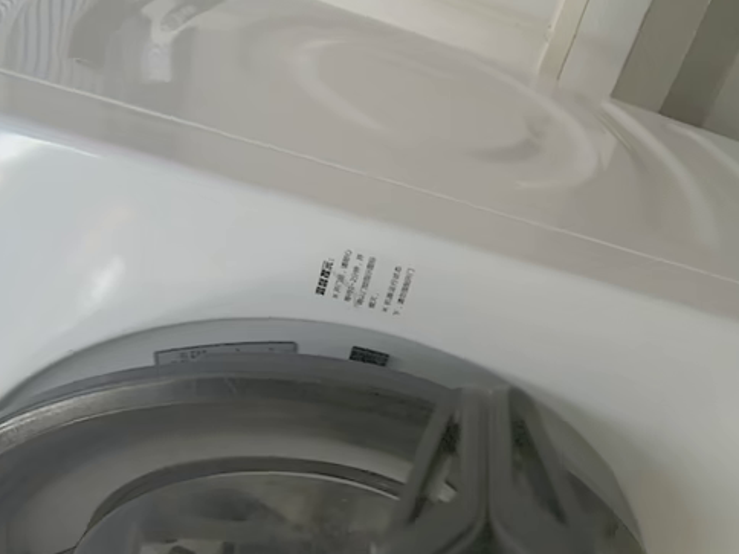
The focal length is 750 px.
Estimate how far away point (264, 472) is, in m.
0.416
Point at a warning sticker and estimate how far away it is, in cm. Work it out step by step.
Position in the image: (359, 281)
Edges: (318, 268), (409, 294)
Span in pixels = √((409 - 318)² + (294 - 268)²) = 95 px
Physical span ≈ 4.7 cm
Distance = focal length · physical span / span in pixels = 750 · 4.7 / 95 = 37.1 cm
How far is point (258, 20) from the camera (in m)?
0.522
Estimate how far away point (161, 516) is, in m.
0.434
